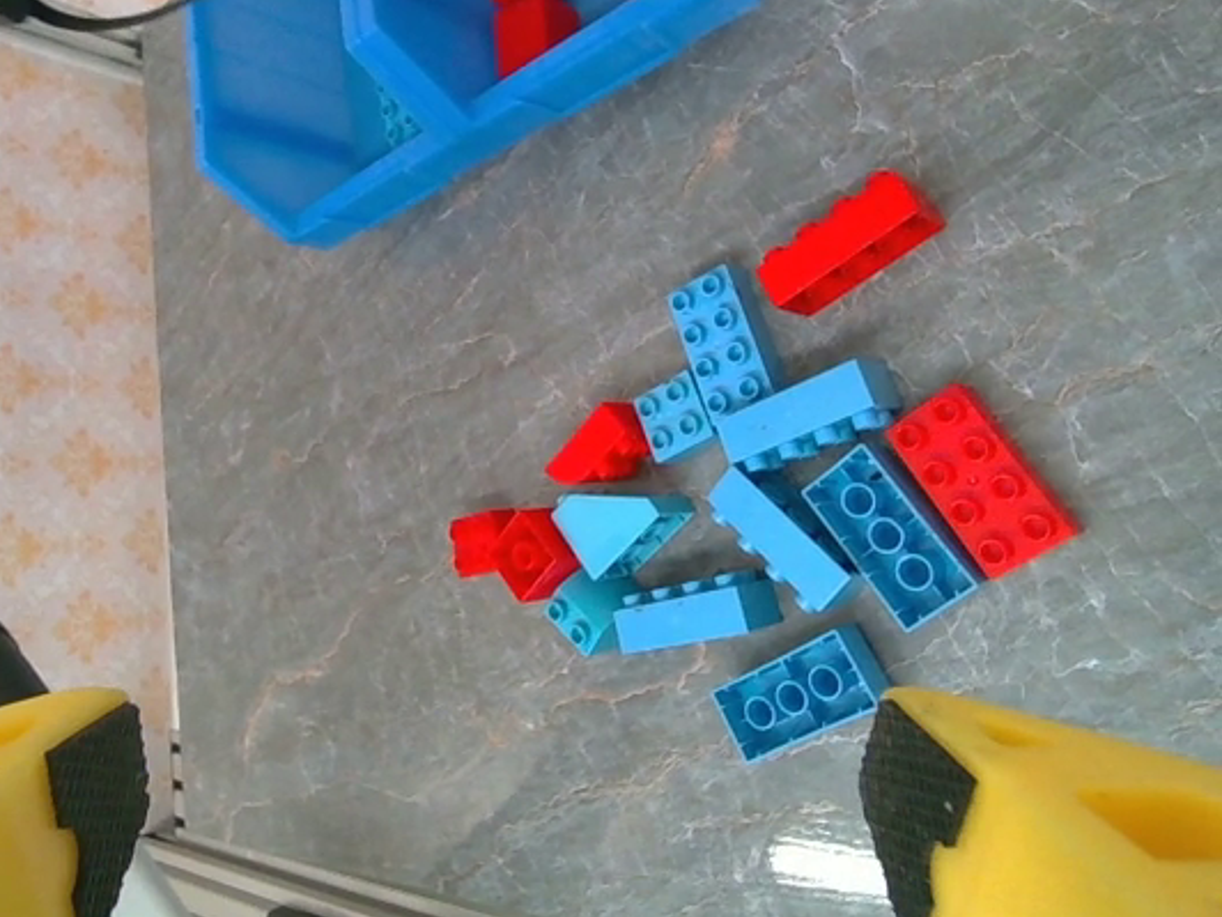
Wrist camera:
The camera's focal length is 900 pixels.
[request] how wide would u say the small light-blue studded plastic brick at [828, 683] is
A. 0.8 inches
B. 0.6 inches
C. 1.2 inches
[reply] C.
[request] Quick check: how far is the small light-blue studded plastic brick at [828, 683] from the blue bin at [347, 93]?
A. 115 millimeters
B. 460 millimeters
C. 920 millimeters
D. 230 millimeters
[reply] B.
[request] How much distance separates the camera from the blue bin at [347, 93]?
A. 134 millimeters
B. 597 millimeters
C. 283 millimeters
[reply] B.
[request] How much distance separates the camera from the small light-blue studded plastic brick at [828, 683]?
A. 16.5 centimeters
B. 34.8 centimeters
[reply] B.
